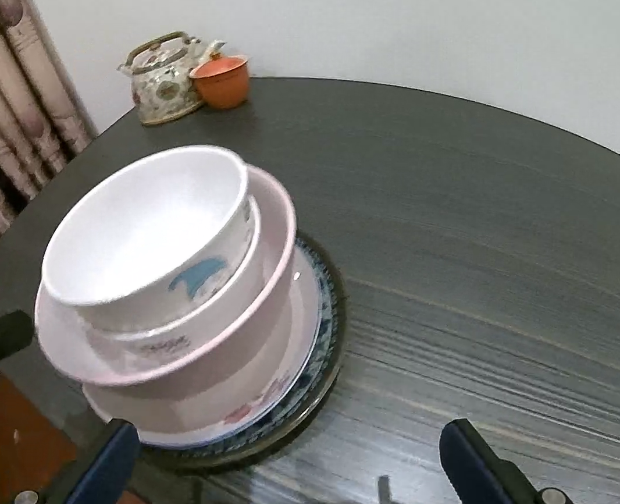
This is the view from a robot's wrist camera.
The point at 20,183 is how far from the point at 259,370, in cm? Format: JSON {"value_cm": 98.6}
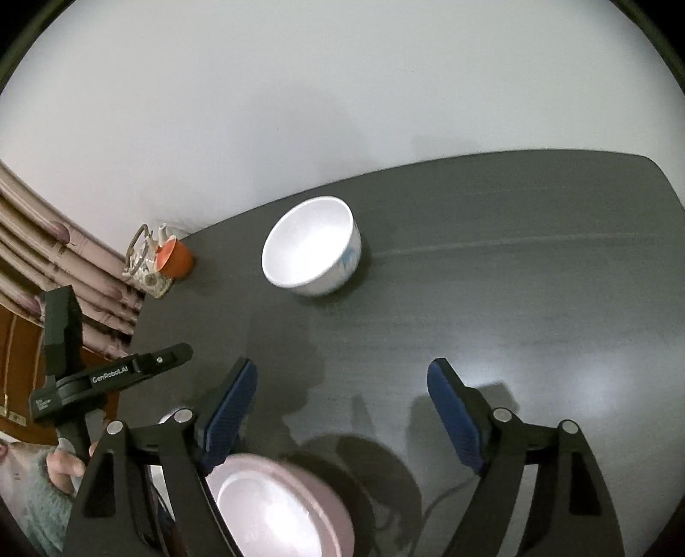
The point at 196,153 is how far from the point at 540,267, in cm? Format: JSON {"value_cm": 51.7}
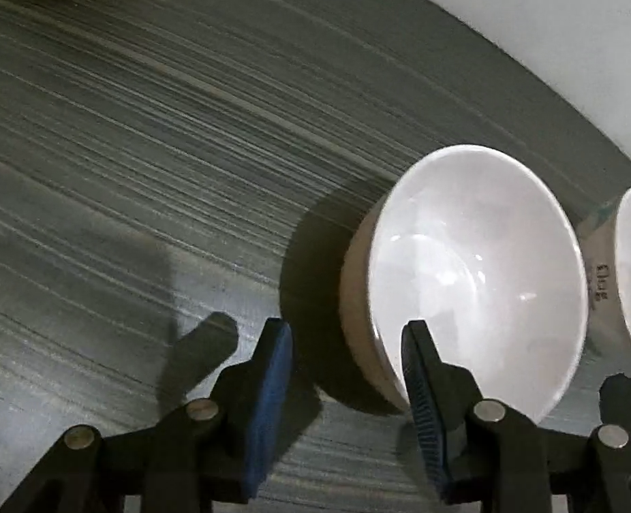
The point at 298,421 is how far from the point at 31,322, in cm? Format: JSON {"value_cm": 11.8}
